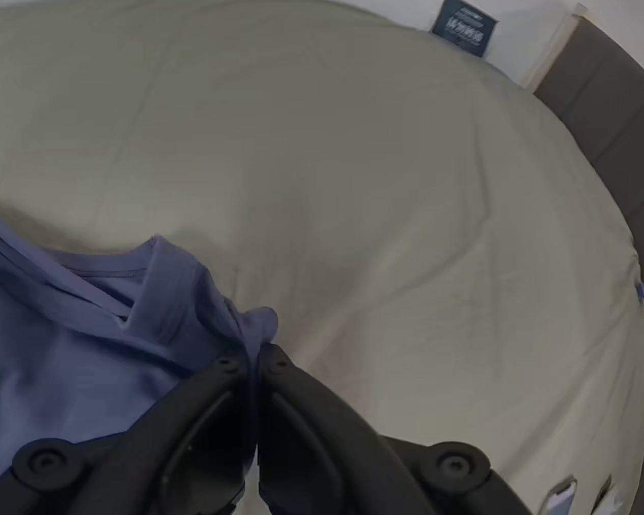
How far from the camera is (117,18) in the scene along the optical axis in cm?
25.6

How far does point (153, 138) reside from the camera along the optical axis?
18.7cm

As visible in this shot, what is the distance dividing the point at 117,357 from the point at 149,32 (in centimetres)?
39.3

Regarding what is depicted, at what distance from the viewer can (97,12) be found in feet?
0.84

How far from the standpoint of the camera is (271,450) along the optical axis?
0.08m

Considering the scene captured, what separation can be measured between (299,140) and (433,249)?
0.14m

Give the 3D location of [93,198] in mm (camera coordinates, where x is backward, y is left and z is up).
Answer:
(-153, 156, 38)

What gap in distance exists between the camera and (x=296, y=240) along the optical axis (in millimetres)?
190

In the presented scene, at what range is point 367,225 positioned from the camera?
0.698ft

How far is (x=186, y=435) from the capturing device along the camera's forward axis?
5.7 centimetres

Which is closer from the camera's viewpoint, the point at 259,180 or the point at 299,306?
the point at 299,306

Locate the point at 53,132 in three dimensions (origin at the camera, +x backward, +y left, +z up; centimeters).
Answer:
(-15.7, 22.9, 10.5)

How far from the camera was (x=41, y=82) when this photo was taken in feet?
0.56

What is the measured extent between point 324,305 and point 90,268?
0.15m

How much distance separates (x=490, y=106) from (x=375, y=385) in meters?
0.46

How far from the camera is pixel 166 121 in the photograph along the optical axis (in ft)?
0.65

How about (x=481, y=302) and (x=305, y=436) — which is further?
(x=481, y=302)

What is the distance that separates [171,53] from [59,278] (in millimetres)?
279

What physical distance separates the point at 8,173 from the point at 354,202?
29.2 cm

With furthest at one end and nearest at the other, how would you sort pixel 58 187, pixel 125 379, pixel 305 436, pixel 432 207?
1. pixel 432 207
2. pixel 58 187
3. pixel 125 379
4. pixel 305 436

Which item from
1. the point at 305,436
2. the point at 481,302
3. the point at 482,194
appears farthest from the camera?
the point at 482,194

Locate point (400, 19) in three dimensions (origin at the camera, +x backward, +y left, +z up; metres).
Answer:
(-0.558, -0.238, 0.583)

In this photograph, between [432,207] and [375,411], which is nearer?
[375,411]
